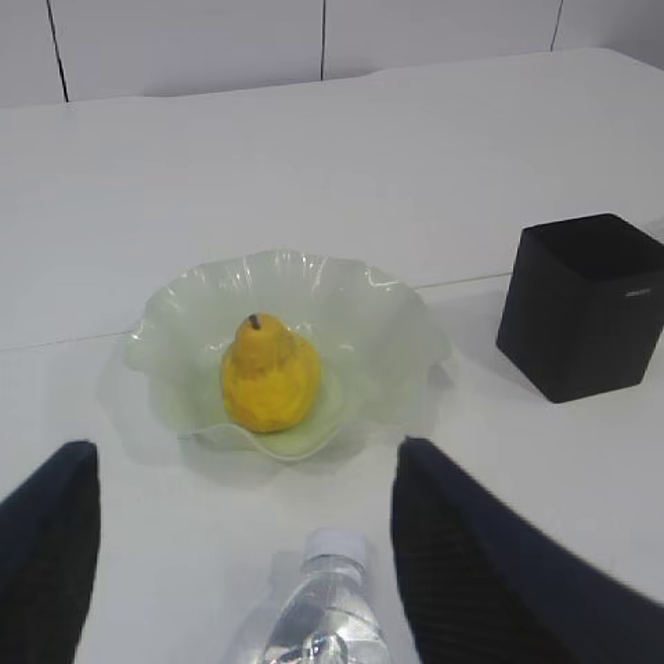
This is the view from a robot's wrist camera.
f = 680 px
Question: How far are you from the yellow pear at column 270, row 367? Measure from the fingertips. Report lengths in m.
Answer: 0.309 m

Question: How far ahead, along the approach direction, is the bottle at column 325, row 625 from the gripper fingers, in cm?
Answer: 13.4 cm

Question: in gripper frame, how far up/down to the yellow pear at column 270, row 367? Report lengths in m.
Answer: down 0.116 m

